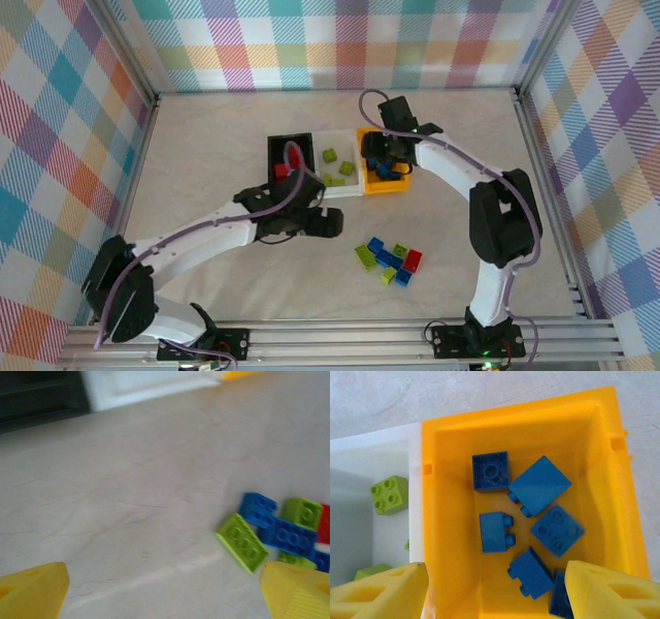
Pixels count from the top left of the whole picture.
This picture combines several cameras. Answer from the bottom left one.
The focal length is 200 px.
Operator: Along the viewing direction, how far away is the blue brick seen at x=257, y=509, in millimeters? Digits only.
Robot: 214
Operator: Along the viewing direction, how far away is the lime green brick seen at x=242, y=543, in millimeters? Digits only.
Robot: 220
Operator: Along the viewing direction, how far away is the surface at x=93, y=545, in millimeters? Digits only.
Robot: 189
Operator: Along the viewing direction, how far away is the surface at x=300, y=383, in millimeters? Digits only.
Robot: 254
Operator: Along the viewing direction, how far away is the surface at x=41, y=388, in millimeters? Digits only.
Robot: 137
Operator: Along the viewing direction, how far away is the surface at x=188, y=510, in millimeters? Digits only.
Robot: 215
